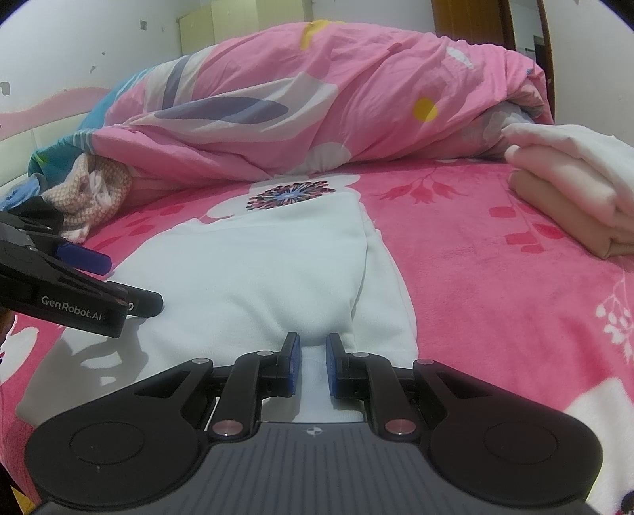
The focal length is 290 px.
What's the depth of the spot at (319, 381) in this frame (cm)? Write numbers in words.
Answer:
twelve centimetres
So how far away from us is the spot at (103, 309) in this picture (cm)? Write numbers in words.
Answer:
twelve centimetres
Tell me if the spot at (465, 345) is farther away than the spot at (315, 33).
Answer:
no
